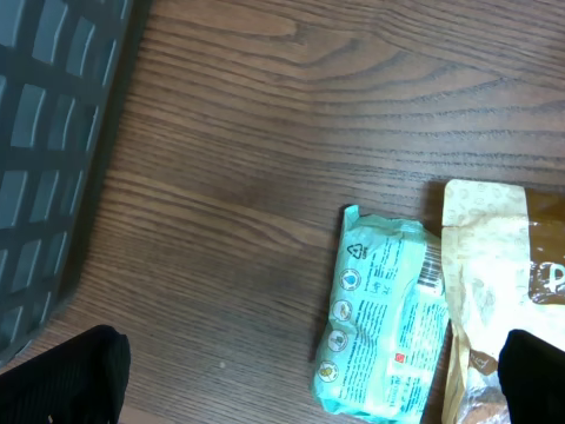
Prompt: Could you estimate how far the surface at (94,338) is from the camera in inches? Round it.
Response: About 4 inches

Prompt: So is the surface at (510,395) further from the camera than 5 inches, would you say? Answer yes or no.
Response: No

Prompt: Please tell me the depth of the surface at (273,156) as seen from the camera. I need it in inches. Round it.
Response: About 10 inches

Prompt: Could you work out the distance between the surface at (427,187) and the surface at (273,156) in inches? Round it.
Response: About 4 inches

